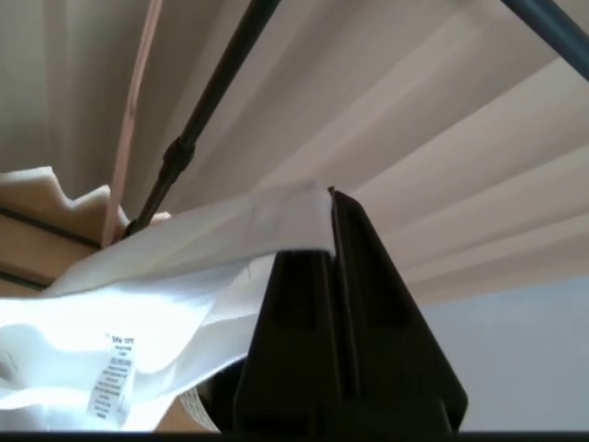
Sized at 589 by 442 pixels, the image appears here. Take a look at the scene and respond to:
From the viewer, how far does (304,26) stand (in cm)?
60.8

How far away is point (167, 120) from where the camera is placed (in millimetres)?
795

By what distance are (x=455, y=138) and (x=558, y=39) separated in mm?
401

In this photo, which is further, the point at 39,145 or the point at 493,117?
the point at 39,145

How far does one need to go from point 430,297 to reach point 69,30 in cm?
120.5

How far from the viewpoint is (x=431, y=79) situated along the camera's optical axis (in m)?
0.60

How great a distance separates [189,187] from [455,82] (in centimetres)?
77.6

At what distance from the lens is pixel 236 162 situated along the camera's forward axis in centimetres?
92.4

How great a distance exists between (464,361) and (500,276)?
0.28m

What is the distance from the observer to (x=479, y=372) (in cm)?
112.2

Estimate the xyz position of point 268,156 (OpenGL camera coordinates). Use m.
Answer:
(-0.055, 0.135, -0.842)

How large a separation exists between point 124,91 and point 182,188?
0.39 meters

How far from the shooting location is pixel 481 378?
43.55 inches

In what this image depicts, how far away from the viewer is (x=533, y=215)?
82.8 centimetres

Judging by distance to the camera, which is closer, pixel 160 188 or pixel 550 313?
pixel 160 188

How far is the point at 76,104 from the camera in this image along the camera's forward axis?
31.02 inches

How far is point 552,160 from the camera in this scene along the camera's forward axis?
2.191 feet

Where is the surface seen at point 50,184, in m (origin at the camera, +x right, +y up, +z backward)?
(-0.730, 0.108, -1.194)

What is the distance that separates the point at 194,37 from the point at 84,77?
26.1 centimetres

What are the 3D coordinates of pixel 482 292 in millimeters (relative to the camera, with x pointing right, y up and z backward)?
(563, -215, -1188)

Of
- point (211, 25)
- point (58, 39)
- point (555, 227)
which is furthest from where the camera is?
point (555, 227)

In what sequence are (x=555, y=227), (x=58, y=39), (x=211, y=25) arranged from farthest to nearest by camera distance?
(x=555, y=227), (x=58, y=39), (x=211, y=25)
